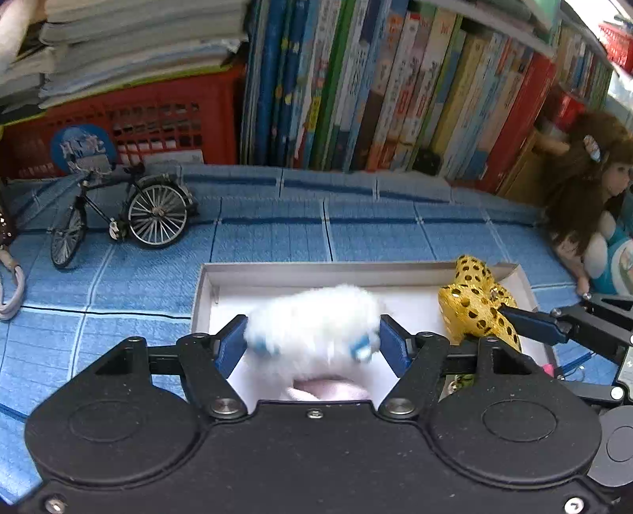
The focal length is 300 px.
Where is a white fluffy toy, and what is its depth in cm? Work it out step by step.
Position in the image: (311, 334)
Endpoints: (249, 348), (379, 323)
Size in the image = sqrt((379 - 249)^2 + (348 - 323)^2) = 132 px
Actual size ≈ 6.4 cm
Depth = focal length * actual size / size in the image = 300 * 6.4 / 132 = 14.5 cm
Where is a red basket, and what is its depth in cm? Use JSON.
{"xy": [190, 113], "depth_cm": 24.2}
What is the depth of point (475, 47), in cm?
24.8
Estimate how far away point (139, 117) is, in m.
0.234
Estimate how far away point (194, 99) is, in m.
0.229
